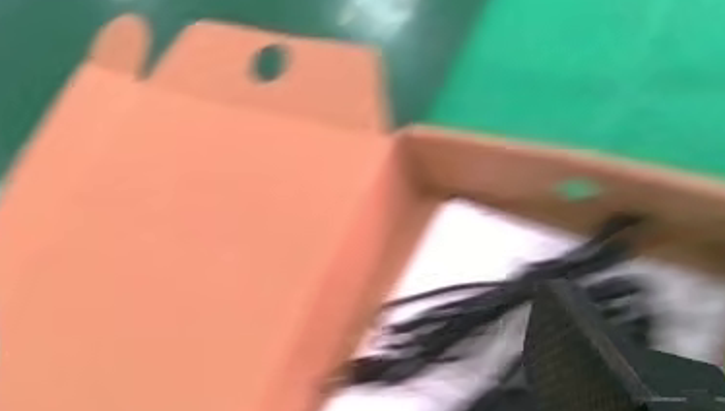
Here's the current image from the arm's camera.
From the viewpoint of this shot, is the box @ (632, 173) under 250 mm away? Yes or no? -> no
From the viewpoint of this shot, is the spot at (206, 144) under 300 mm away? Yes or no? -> no
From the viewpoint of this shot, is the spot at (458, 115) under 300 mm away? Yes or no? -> no
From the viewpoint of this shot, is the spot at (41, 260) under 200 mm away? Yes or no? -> no
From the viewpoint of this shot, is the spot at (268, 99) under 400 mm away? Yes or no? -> no
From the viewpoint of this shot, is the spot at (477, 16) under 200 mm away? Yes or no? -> no
